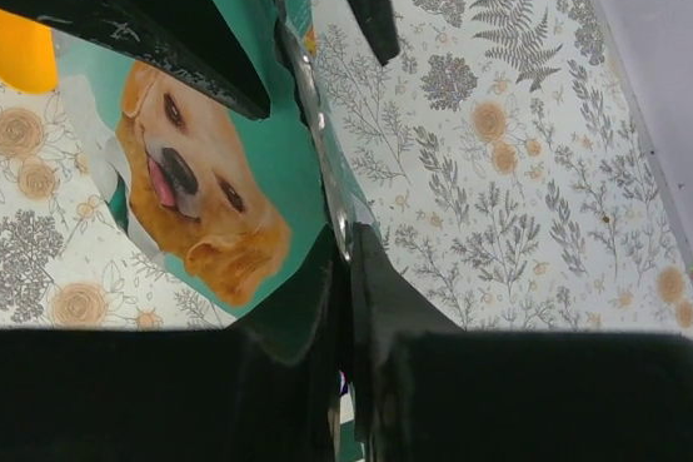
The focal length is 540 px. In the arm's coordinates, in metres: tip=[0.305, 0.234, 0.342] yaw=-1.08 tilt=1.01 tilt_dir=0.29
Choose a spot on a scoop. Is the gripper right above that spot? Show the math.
Scoop: at (11, 39)
Spot straight below the gripper: (231, 226)
Offset right in the picture ≈ -0.169 m
Offset up in the picture ≈ 0.140 m
Picture right, in the arm's axes = (cos(yaw), sin(yaw)) = (cos(-1.08), sin(-1.08)) = (0.471, -0.882)
Picture up, in the arm's axes = (-sin(yaw), cos(yaw)) = (0.882, 0.471)
Move = offset right · picture right + offset up · picture up = -0.169 · (0.471, -0.882) + 0.140 · (0.882, 0.471) = (0.044, 0.215) m
New position = tip + move = (0.305, 0.234) + (0.044, 0.215) = (0.349, 0.449) m
Distance to move = √(0.044² + 0.215²) = 0.219 m
Lined up (within 0.02 m)? 0.219 ≥ 0.02, so no
